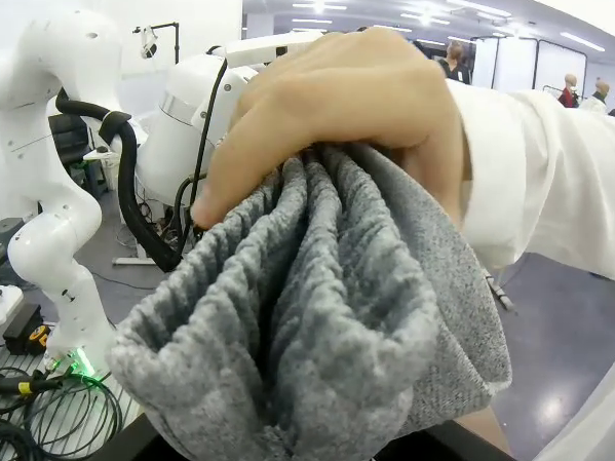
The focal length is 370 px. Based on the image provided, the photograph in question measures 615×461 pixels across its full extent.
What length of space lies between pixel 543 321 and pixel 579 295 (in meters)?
0.583

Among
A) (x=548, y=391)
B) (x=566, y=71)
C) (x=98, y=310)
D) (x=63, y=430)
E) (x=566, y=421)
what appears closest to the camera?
(x=63, y=430)

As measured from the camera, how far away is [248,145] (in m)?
0.125

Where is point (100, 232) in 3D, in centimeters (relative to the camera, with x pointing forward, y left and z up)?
(293.7, 183.0, -0.7)

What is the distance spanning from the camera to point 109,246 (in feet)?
8.925

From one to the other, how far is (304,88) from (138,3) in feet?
13.392

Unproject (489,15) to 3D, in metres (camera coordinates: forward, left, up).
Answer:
(4.480, -2.725, 3.259)

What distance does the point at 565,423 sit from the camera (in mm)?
1290

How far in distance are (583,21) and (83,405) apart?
17.103 feet

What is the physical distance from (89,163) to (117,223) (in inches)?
33.11

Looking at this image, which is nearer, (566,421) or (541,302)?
(566,421)

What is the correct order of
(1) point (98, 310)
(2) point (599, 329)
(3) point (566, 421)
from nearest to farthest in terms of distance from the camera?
(1) point (98, 310) → (3) point (566, 421) → (2) point (599, 329)

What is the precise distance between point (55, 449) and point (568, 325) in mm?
2607

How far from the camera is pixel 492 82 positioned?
5091 millimetres

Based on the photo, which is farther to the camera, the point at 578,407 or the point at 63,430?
the point at 578,407

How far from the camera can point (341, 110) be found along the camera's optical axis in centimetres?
11.9

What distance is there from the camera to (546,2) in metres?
3.063

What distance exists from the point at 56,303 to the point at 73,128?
285.8 centimetres

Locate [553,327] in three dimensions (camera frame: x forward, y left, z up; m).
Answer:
(1.936, -1.561, -0.599)

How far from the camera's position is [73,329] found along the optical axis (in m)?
0.664

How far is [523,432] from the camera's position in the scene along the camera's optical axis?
4.257 ft

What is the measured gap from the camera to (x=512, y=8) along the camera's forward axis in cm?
382.6

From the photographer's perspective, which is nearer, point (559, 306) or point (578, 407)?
point (578, 407)
